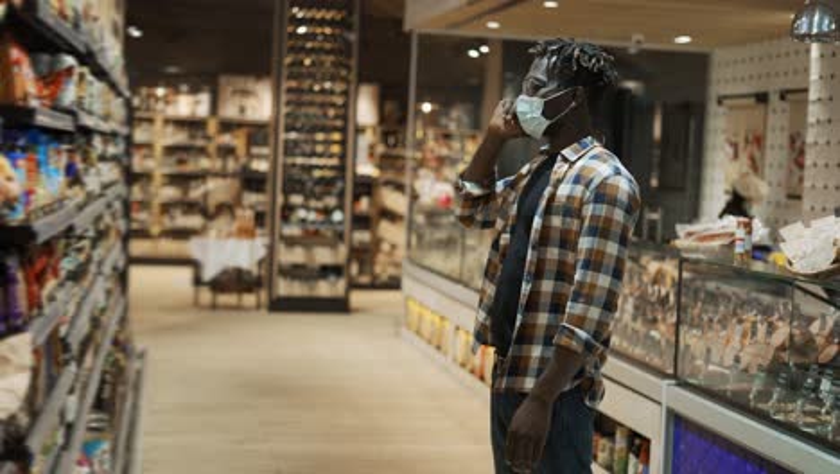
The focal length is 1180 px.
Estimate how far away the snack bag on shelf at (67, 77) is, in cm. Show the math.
Opposite edges: (66, 54), (62, 107)
Physical size ≈ 17.0 cm
Size in the image = √((66 − 62)² + (107 − 54)²) = 53 px
Distance = focal length × physical size / size in the image = 1180 × 17.0 / 53 = 378.5 cm
